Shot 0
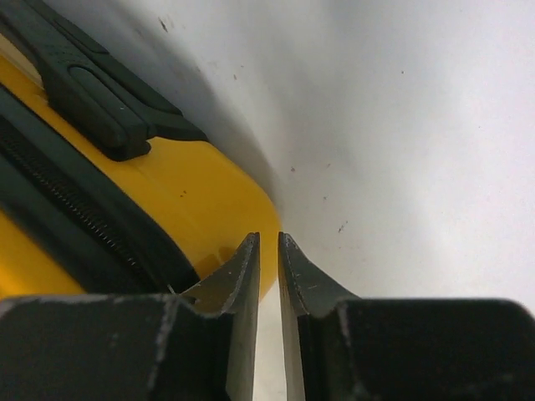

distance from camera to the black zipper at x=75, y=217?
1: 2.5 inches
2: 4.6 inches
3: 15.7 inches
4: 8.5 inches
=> 2
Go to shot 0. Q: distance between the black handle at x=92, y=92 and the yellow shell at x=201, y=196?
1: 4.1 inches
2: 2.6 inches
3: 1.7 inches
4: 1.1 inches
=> 2
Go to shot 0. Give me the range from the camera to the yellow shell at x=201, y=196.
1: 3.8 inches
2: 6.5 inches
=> 2
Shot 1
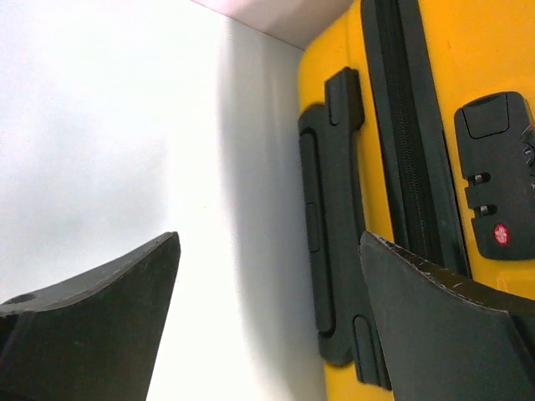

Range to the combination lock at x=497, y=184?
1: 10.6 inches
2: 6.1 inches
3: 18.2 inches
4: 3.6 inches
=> 2
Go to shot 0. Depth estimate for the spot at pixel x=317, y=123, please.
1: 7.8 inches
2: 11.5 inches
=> 1
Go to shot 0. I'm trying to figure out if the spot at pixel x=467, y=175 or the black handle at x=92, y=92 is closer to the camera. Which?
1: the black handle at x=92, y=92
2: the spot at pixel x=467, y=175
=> 1
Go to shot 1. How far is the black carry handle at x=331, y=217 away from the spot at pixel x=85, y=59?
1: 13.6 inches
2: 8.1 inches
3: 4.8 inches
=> 2
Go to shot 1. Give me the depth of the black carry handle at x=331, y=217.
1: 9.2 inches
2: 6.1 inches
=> 1
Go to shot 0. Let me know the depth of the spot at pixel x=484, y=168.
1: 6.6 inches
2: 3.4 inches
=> 1
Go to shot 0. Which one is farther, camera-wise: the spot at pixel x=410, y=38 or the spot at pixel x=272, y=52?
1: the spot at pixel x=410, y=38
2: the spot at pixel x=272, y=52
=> 2
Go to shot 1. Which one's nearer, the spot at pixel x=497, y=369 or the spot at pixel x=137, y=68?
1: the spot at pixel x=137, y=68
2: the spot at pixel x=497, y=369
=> 2
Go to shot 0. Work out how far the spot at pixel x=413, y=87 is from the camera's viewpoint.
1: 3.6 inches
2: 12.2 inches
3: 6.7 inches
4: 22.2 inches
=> 3
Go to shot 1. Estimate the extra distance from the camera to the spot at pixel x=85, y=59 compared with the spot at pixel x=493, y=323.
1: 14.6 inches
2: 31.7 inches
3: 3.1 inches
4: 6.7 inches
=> 4
